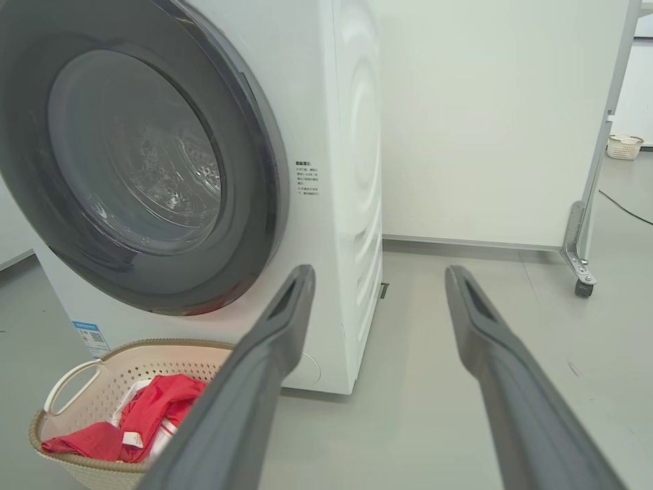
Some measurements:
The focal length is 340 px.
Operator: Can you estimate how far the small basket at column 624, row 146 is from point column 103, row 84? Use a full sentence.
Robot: distance from point column 103, row 84 to the small basket at column 624, row 146 is roughly 122.2 inches
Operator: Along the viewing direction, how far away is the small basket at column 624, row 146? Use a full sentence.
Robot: The small basket at column 624, row 146 has a depth from the camera of 88.0 inches.
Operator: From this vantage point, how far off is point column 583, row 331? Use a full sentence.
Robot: Point column 583, row 331 has a depth from the camera of 26.0 inches.
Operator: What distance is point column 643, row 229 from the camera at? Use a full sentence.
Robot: Point column 643, row 229 appears at a camera distance of 42.3 inches.
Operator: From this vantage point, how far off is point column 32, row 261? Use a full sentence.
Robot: Point column 32, row 261 has a depth from the camera of 55.2 inches.
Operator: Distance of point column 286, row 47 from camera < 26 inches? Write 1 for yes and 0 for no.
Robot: 1
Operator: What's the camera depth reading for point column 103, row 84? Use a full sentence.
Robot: In camera coordinates, point column 103, row 84 has a depth of 19.5 inches.
